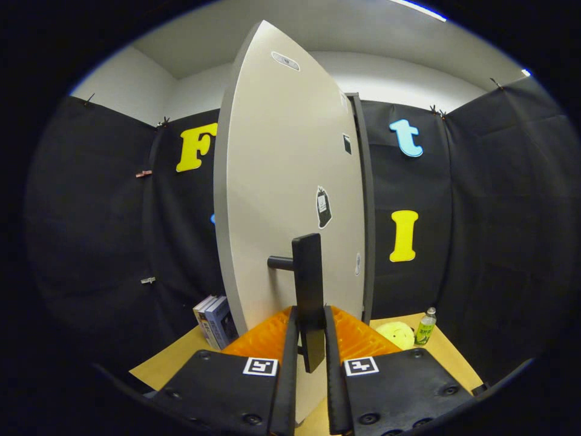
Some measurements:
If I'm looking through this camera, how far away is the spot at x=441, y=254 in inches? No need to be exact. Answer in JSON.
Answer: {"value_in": 31}
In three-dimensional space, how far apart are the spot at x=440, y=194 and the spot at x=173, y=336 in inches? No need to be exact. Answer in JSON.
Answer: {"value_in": 68}
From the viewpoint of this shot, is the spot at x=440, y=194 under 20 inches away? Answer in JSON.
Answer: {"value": false}
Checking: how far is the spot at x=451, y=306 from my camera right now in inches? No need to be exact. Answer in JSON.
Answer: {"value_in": 28}
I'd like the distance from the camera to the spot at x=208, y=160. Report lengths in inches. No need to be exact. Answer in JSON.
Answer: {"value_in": 36}
